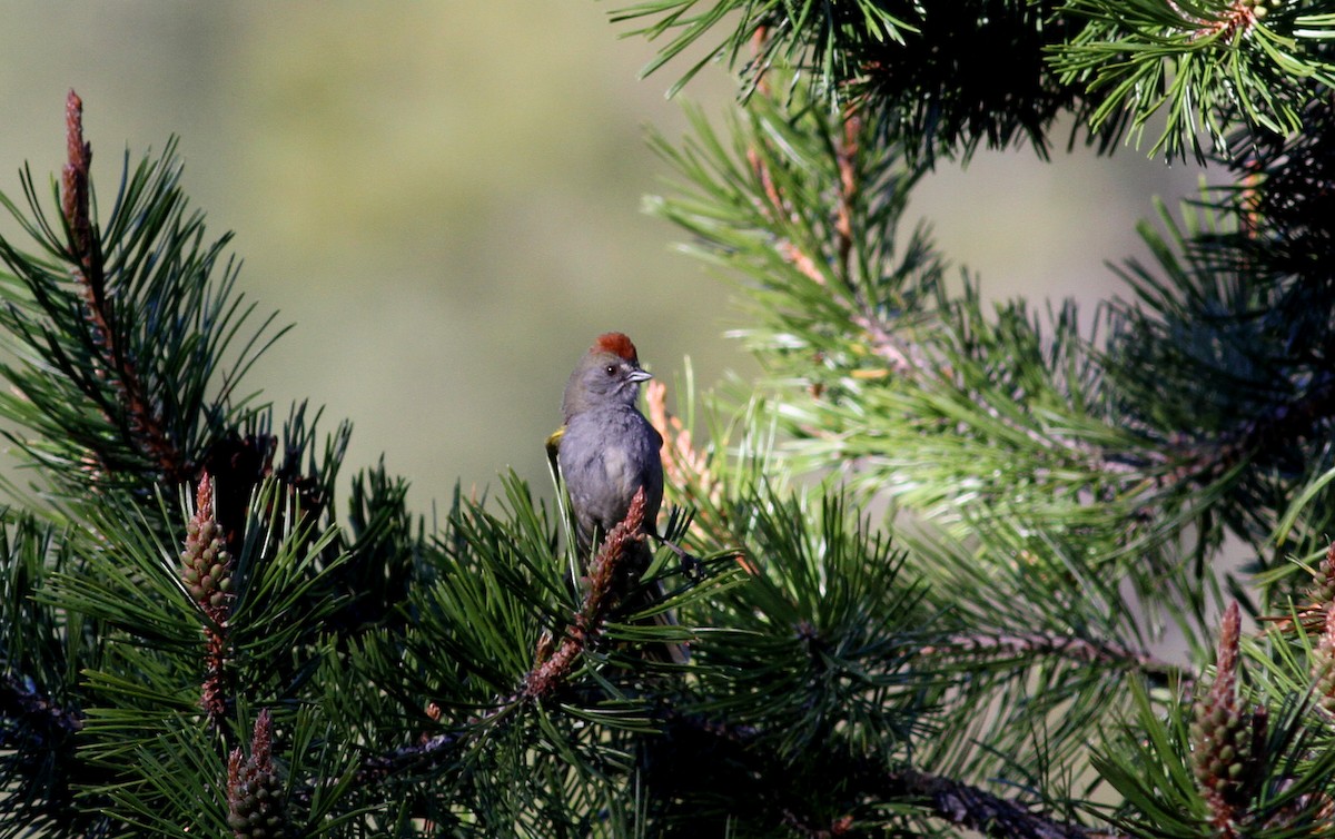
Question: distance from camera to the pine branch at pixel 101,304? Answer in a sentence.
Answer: The distance from the camera to the pine branch at pixel 101,304 comes out to 75.4 cm.

